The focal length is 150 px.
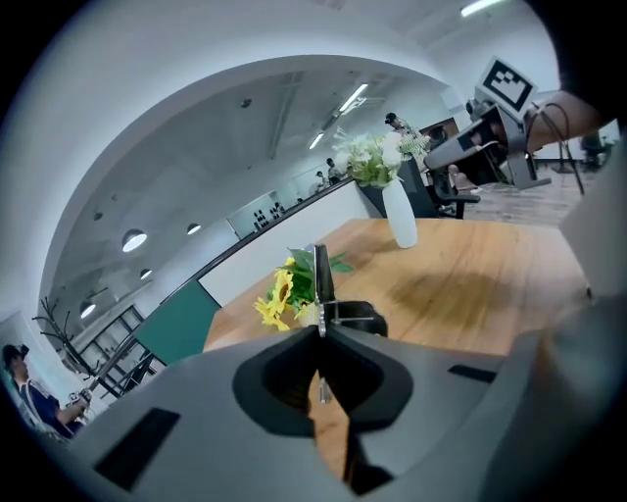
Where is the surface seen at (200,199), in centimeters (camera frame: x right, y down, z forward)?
(-382.9, -175.0, 411.0)

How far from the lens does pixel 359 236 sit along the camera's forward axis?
2.134 feet

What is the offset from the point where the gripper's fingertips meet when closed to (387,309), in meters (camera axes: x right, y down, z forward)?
(0.146, 0.068, 0.167)

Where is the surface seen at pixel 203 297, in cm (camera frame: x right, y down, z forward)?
(-61.5, 25.9, 68.9)

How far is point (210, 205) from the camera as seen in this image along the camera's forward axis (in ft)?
14.126

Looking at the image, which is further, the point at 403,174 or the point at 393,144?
the point at 403,174

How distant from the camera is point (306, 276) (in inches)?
11.41

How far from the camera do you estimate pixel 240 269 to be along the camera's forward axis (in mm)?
745

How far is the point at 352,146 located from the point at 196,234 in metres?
5.897

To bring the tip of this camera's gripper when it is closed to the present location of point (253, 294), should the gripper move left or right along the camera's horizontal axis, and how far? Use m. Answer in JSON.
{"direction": "left", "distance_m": 0.305}

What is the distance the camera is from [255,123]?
2.823 meters

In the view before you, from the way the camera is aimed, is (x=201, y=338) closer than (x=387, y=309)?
No

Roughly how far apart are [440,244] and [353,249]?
12.21 inches

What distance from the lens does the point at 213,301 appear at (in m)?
0.711

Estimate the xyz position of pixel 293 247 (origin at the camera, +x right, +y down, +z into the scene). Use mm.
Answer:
(-117, -21, 842)

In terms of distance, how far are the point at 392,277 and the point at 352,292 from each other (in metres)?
0.111

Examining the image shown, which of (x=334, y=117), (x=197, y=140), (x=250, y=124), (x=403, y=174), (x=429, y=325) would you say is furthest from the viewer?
(x=334, y=117)

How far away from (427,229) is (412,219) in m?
0.117

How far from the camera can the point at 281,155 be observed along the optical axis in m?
4.848

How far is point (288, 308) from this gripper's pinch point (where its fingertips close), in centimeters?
19.4

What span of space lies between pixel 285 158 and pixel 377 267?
5.856 meters

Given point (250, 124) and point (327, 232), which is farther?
point (250, 124)

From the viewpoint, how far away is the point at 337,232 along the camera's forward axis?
83.6cm

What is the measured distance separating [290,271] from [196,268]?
19.907ft

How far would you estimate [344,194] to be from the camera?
89.8 centimetres

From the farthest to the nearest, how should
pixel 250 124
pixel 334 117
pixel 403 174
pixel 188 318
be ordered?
pixel 334 117
pixel 250 124
pixel 403 174
pixel 188 318

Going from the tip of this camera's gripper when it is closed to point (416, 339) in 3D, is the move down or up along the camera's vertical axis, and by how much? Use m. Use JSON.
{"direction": "down", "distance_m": 0.094}
